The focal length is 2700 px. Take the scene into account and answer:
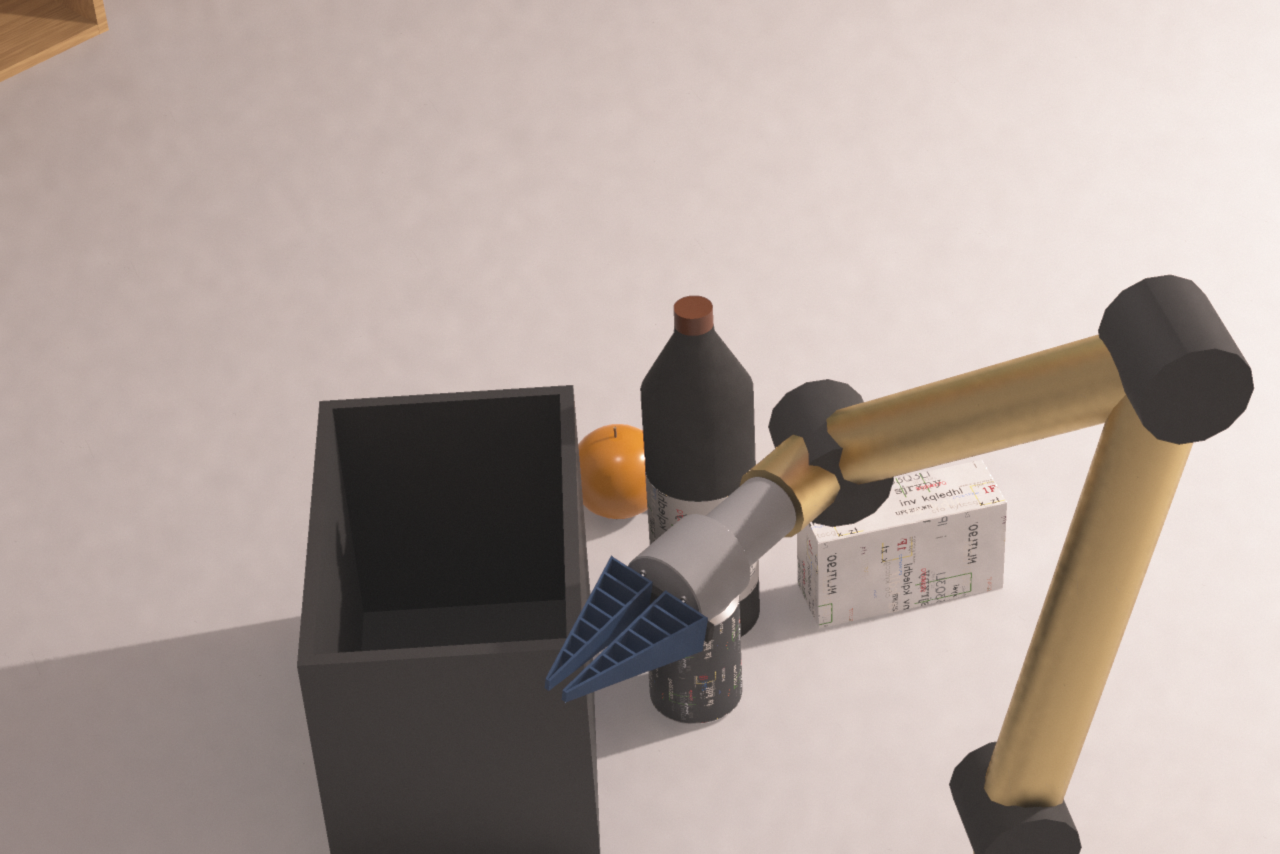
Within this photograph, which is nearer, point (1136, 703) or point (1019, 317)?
point (1136, 703)

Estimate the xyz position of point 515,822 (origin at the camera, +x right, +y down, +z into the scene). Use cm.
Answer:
(-9.2, 29.2, 199.3)

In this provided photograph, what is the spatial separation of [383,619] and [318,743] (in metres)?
0.31

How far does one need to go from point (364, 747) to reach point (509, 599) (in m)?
0.33

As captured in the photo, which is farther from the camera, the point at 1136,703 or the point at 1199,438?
the point at 1136,703

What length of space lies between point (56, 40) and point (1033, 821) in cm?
164.0

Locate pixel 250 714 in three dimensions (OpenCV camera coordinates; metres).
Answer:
(-0.312, 0.231, 2.163)

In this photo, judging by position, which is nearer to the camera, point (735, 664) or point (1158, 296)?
point (1158, 296)

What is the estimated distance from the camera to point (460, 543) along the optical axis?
2.20 meters

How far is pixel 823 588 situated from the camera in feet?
7.15

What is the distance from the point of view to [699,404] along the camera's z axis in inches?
80.69

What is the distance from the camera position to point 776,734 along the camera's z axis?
2.12 meters

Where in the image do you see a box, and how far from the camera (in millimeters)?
(908, 548), 2178 millimeters

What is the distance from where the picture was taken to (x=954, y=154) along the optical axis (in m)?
2.74

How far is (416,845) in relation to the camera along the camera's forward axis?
6.574ft

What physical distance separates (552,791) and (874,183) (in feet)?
3.10

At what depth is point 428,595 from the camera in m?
2.24

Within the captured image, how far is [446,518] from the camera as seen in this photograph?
2.19 m
